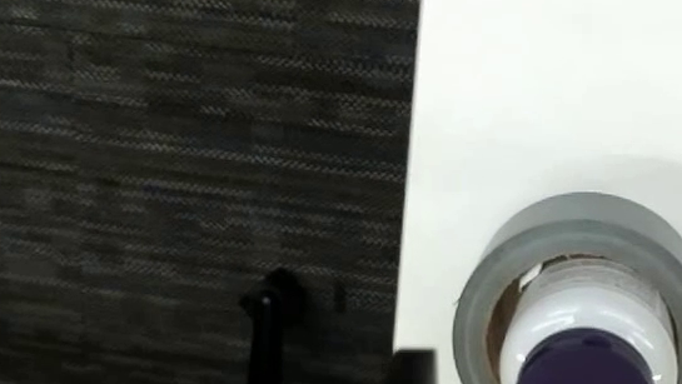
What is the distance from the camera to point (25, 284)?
139.0 cm

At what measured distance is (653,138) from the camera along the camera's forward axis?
36.6 centimetres

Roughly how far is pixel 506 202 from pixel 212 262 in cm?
94.4

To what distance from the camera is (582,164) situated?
37.8 centimetres

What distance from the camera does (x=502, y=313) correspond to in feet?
1.158

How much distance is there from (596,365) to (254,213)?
1.000 m

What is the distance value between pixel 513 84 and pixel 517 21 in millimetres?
25

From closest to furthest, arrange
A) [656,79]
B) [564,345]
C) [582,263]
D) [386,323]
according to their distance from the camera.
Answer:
[564,345] < [582,263] < [656,79] < [386,323]

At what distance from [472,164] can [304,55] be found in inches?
32.25

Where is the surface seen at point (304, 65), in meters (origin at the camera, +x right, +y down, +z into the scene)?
(-0.040, -0.156, 1.195)

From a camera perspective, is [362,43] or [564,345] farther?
[362,43]

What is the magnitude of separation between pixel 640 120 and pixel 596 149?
2.2 centimetres

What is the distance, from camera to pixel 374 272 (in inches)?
48.56

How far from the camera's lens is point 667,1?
35.4cm

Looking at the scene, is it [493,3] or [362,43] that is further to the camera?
[362,43]

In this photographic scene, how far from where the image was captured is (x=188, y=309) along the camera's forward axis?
1.329 meters

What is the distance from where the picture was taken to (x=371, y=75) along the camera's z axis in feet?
3.846

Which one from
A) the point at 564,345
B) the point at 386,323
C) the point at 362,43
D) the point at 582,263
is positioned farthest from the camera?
the point at 386,323

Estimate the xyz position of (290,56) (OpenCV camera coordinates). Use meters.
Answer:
(-0.057, -0.166, 1.198)

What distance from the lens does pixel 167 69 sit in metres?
1.250

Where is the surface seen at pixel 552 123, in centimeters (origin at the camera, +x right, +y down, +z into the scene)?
(8.8, -2.9, 37.8)

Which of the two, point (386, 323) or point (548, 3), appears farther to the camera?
point (386, 323)

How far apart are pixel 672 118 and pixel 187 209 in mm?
989
